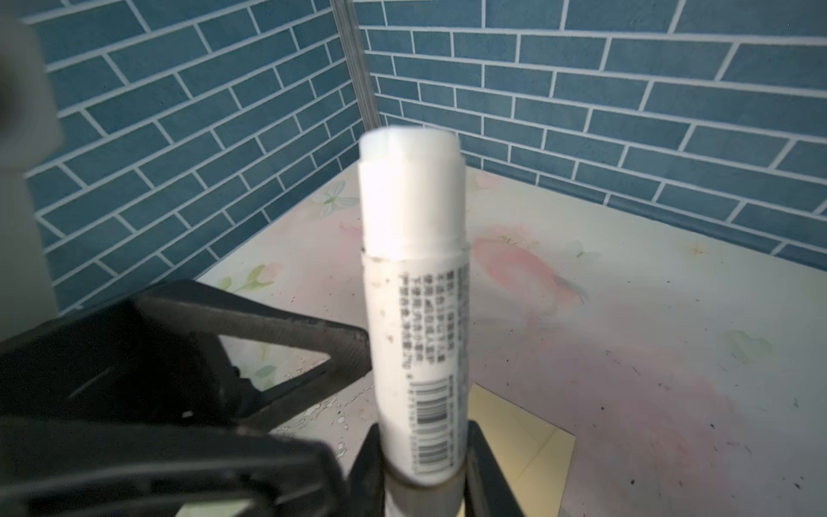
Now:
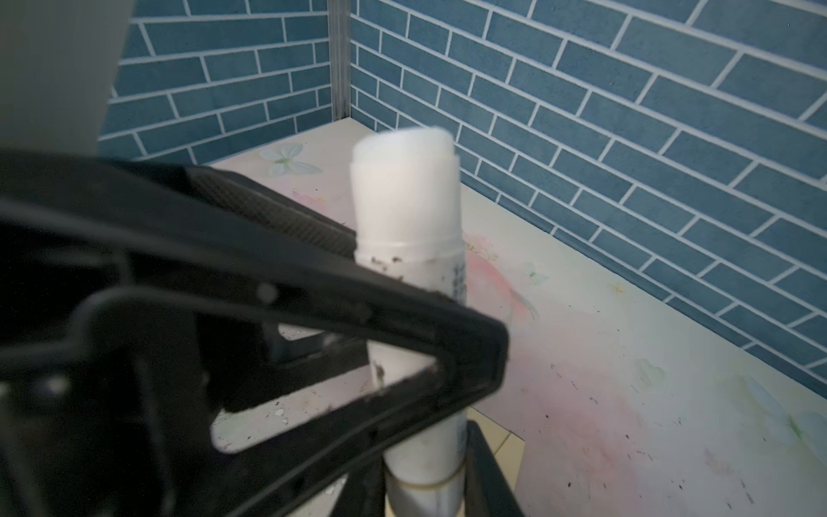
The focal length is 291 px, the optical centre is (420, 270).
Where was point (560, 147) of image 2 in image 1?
[591, 109]
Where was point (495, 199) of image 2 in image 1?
[534, 181]
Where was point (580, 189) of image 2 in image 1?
[626, 146]
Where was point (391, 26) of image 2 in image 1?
[399, 48]
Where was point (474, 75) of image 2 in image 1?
[484, 65]
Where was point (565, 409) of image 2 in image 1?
[626, 398]
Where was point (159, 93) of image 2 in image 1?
[233, 175]
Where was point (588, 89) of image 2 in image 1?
[607, 38]
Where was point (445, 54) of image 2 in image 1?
[451, 56]
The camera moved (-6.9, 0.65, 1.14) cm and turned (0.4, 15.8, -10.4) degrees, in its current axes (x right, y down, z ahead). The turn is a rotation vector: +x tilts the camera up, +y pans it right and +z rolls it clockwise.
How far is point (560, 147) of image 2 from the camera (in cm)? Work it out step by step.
In image 1: (591, 109)
Lens distortion: small, but non-square pixels can throw off triangulation
Depth by eye ≈ 48.8 cm
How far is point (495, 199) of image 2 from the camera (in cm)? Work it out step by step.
In image 1: (534, 181)
Lens distortion: small
With the camera's turn undone = (534, 181) rotated by (-0.4, -15.8, 10.4) degrees = (461, 203)
Disparity in x = 461 - 495 = -34 px
Pixels from centre = 461 - 420 = 41 px
Depth = (focal length × move right - pixels from centre × move ahead) / disparity = (291 × (-6.9) - 41 × 1.14) / (-34) = (-2007.9 - 46.74) / (-34) = -2054.64 / (-34) = 60.4 cm
